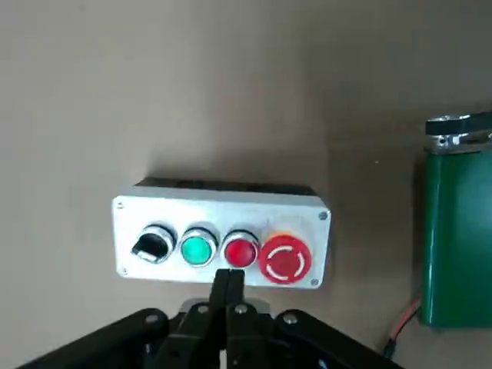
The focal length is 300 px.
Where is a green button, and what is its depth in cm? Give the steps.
Position in the image: (195, 249)
Endpoints: (188, 239), (204, 263)
Span in pixels = sqrt((204 - 188)^2 + (263 - 239)^2) = 29 px
Physical span: about 2.2 cm
Distance = focal length * physical span / span in pixels = 300 * 2.2 / 29 = 22.8 cm
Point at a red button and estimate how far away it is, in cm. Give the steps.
Position in the image: (284, 259)
Endpoints: (258, 259), (310, 259)
Span in pixels = 310 - 258 = 52 px
Physical span: about 3.8 cm
Distance = focal length * physical span / span in pixels = 300 * 3.8 / 52 = 21.9 cm
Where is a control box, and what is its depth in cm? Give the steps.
Position in the image: (181, 231)
Endpoints: (114, 226), (327, 238)
Span in pixels = sqrt((327 - 114)^2 + (238 - 226)^2) = 213 px
Physical span: about 16.8 cm
Distance = focal length * physical span / span in pixels = 300 * 16.8 / 213 = 23.7 cm
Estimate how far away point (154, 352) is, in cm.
7.9
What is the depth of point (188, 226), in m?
0.232
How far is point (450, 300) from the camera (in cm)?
24.7
